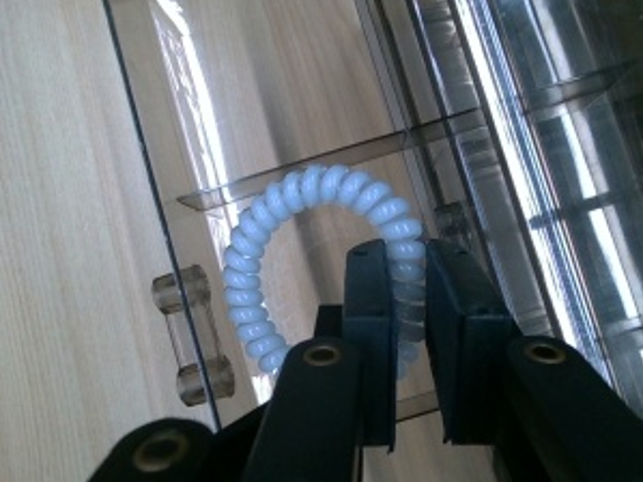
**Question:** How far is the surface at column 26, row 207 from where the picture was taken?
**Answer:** 0.222 metres

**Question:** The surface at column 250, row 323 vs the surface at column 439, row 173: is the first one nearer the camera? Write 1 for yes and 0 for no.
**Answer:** 1

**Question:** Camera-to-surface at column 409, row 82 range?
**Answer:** 0.214 metres

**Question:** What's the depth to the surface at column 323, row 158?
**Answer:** 0.214 metres

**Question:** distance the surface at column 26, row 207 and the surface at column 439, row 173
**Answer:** 0.186 metres

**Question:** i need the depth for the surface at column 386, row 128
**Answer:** 0.214 metres

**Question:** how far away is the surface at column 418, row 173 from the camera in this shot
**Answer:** 0.210 metres

